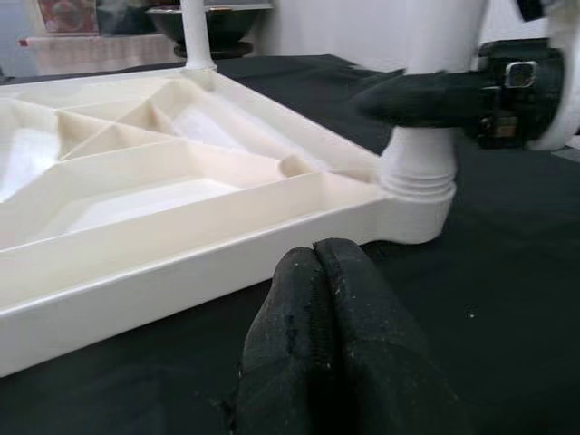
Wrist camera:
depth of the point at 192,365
~0.195 m
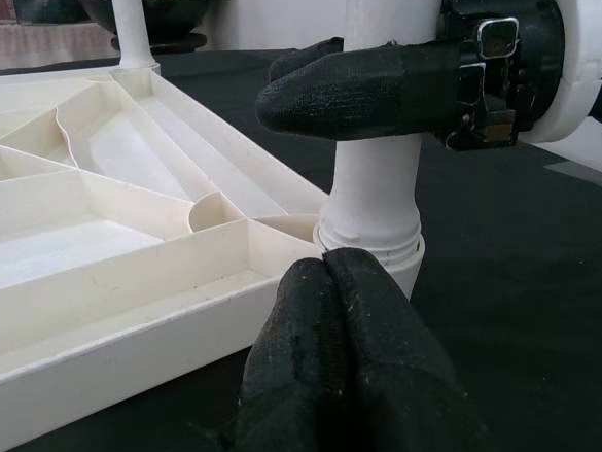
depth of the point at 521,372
~0.207 m
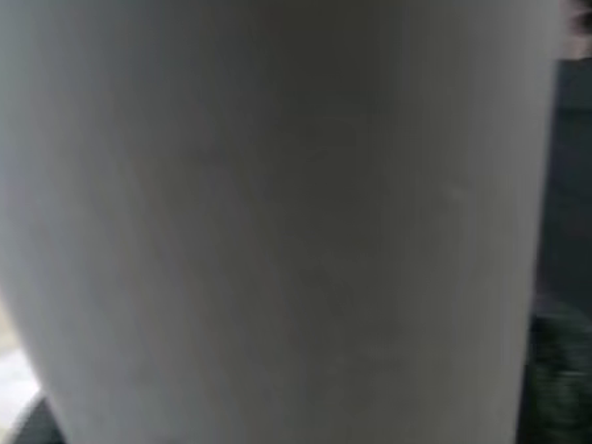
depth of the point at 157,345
~0.053 m
